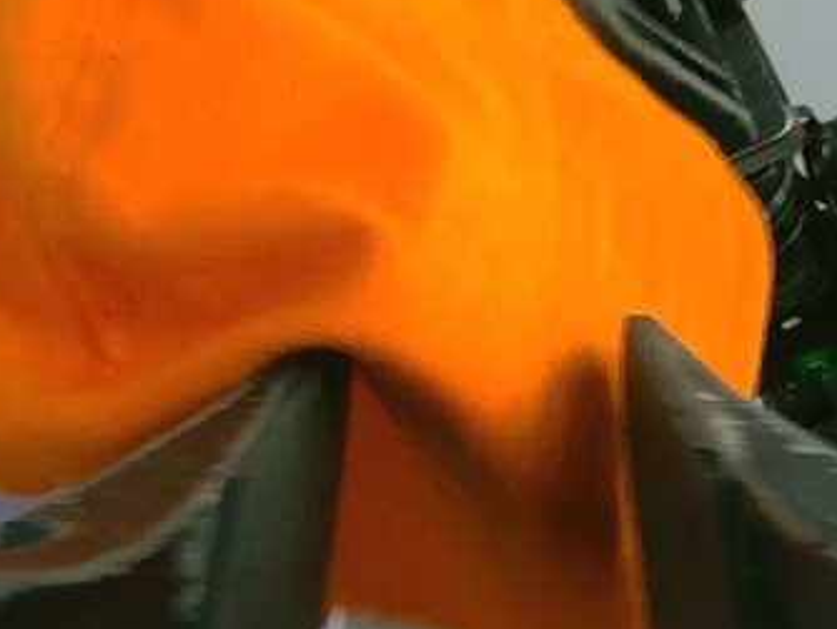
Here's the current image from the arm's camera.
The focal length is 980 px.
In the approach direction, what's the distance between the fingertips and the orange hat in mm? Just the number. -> 7
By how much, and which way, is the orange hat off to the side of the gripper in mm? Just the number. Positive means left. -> 31
